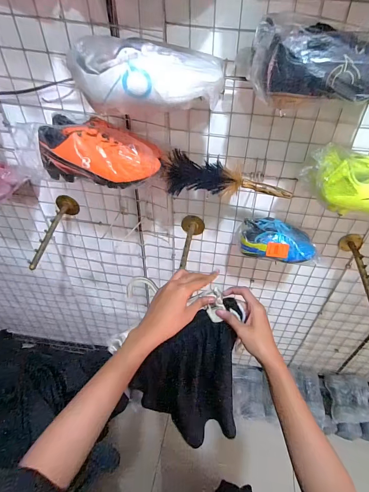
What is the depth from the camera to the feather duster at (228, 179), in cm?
64.4
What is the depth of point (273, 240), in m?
0.72
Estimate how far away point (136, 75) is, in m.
0.43
